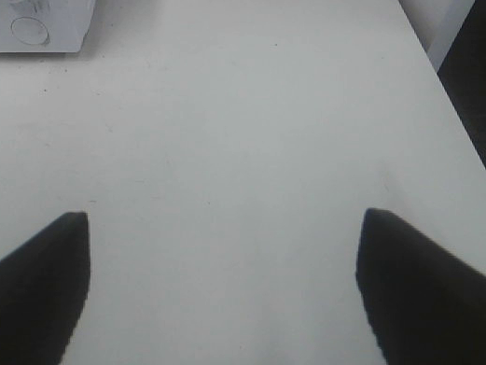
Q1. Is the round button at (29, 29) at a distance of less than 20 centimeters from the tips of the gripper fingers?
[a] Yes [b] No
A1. b

